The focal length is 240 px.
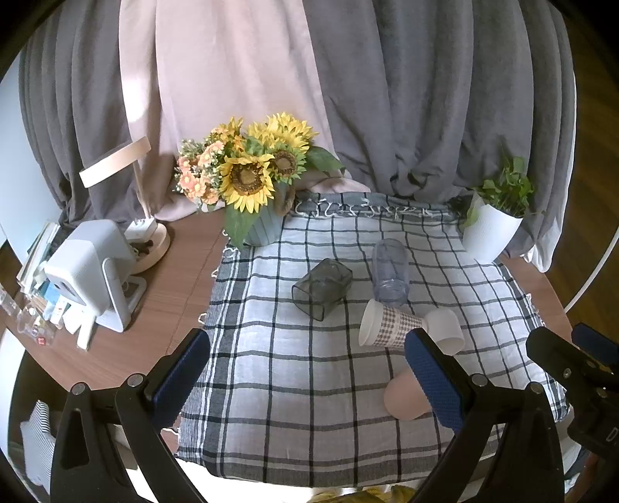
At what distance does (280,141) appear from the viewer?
352 millimetres

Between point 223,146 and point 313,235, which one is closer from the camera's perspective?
point 223,146

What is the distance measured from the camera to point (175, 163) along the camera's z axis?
0.59 metres

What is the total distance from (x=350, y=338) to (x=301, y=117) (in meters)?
0.45

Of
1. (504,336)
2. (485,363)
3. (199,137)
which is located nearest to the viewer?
(485,363)

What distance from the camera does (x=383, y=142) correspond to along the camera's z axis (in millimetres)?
473

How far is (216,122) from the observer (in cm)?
43.3

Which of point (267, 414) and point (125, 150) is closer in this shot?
point (267, 414)

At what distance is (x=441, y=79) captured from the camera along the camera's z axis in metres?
0.34

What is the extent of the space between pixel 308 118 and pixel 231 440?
604 millimetres

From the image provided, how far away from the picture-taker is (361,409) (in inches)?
10.95

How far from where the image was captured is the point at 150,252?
0.48 m

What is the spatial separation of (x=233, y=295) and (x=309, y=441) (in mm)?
283

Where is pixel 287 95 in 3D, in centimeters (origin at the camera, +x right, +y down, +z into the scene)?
(-4.1, -35.4, 41.4)

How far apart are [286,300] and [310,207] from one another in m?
0.28

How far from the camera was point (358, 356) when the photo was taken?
33.9 centimetres

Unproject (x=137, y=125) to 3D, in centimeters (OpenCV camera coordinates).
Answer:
(-44.3, -35.7, 42.7)

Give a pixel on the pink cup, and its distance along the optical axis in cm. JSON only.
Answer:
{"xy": [404, 399], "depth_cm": 23.6}
